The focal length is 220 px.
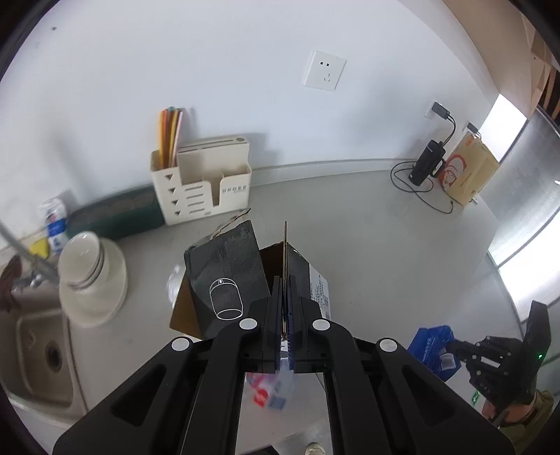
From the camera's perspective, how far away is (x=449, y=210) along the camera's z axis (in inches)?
30.59

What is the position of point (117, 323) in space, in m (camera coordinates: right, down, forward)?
(-0.328, 0.185, 0.300)

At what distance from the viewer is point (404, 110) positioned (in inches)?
22.19

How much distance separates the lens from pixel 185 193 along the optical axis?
399 millimetres

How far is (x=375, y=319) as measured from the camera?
0.425 m

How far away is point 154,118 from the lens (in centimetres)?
31.5

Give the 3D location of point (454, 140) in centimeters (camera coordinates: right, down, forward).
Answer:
(95.9, -50.3, 84.3)

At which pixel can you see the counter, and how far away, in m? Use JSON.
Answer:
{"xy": [368, 238], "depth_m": 0.558}

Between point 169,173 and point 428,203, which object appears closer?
point 169,173

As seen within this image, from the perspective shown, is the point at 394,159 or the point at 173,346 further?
the point at 394,159

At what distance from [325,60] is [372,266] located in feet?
1.644

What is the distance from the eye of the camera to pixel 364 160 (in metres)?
0.704

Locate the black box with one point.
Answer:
[228, 277]

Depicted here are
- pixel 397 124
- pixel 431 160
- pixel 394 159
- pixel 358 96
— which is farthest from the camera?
pixel 394 159

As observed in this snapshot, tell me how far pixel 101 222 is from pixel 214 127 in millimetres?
322

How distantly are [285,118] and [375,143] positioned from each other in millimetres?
379

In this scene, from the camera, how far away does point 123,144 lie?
0.317m

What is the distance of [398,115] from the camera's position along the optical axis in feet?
1.886
